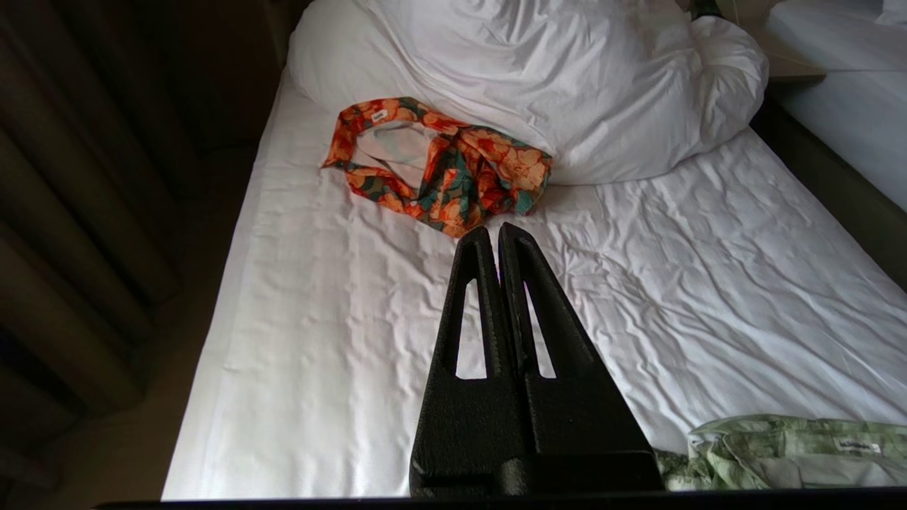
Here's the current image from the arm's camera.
width of the orange garment in scene ... 205 millimeters
nearest to cam (the orange garment|the shirt) ... the shirt
estimated 3D distance, the shirt to the orange garment ... 648 millimeters
